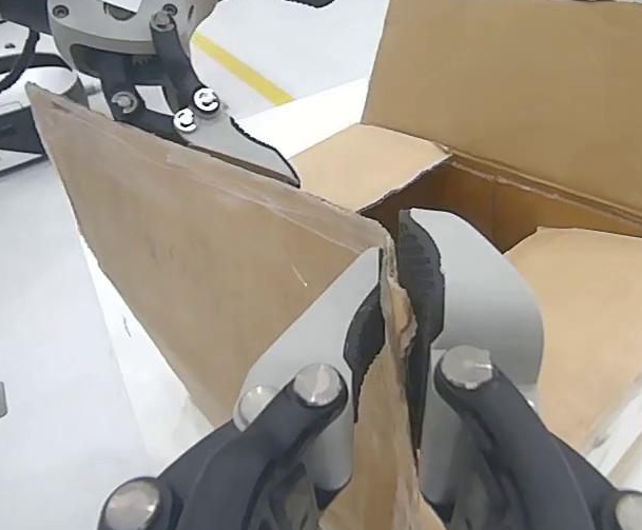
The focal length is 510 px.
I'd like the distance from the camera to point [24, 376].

1353 mm

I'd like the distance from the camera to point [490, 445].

74 mm

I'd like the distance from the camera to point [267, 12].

3219 mm

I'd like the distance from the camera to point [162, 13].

211 mm

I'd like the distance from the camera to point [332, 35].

2767 mm

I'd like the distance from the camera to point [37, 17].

220 mm

